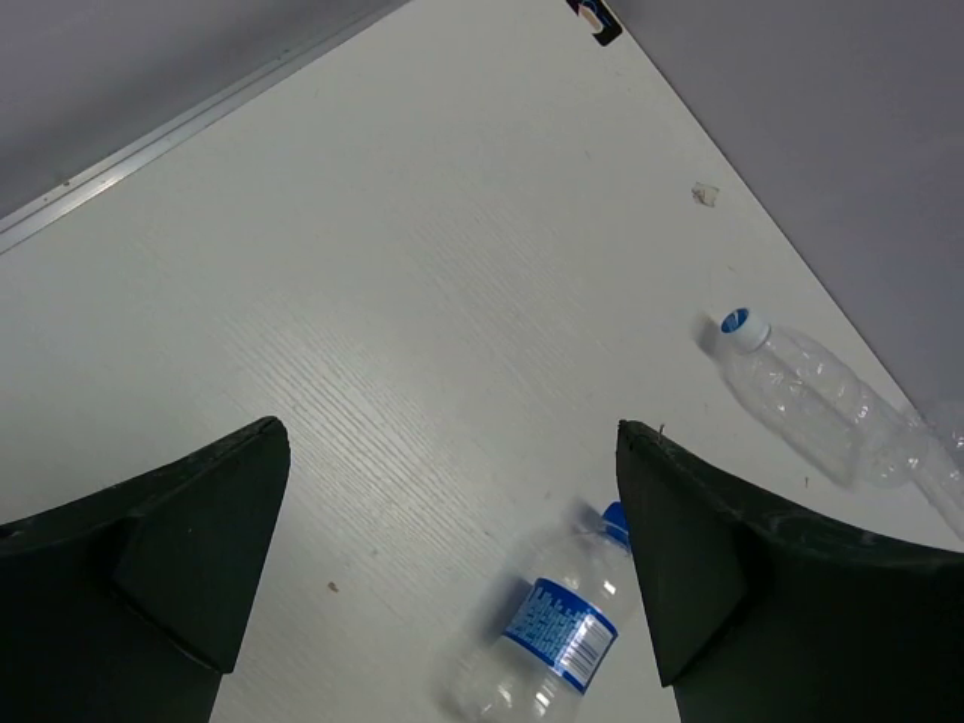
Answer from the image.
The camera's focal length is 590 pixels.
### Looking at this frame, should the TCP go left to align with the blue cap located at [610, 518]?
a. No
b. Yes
a.

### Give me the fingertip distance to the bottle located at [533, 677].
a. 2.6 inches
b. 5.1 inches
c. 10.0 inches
c.

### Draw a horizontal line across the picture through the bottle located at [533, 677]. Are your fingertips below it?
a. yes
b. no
b.

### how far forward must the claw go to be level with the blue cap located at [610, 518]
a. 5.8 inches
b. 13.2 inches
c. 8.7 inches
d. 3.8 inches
d.

